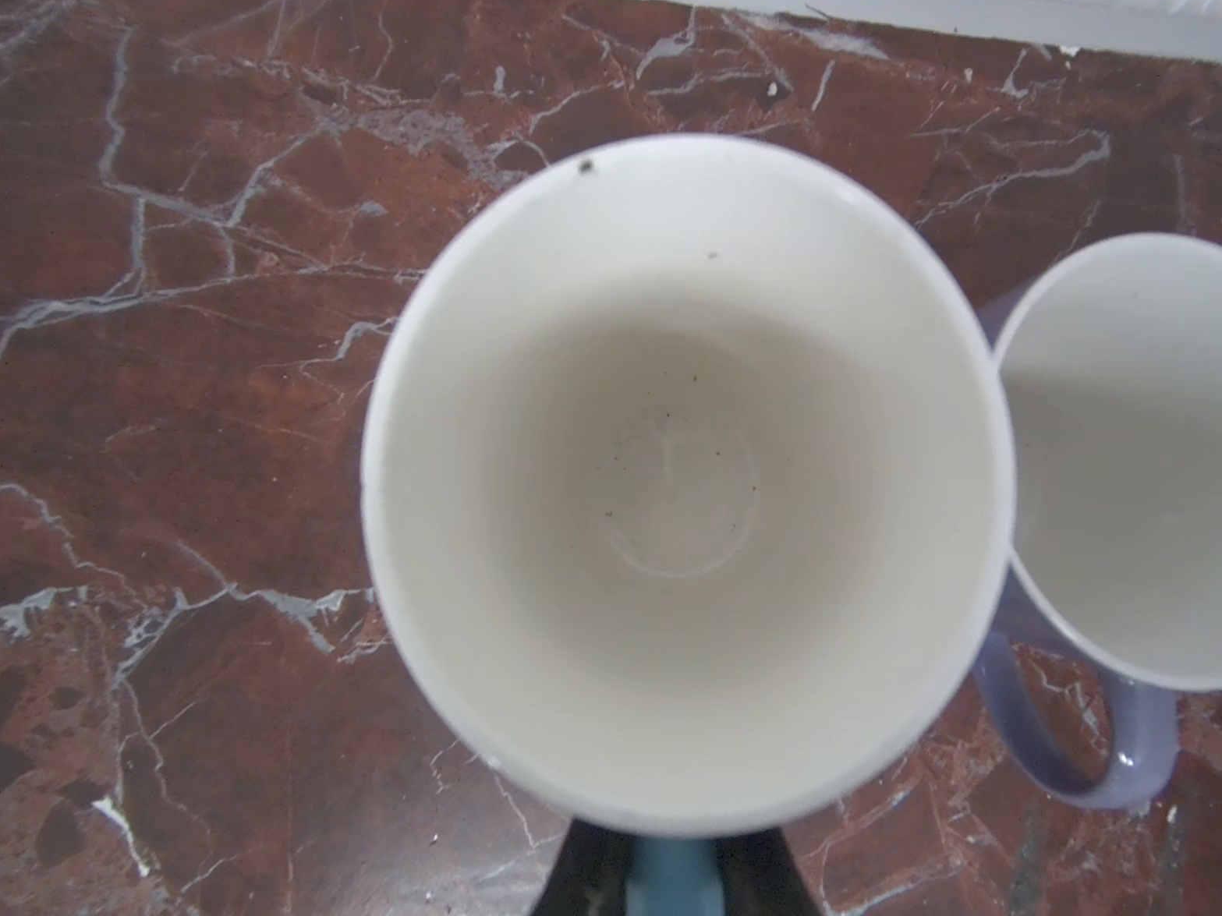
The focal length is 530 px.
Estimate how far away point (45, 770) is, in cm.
16.4
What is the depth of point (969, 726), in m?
0.186
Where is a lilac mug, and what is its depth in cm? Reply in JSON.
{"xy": [1177, 466], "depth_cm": 14.4}
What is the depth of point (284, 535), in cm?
17.6
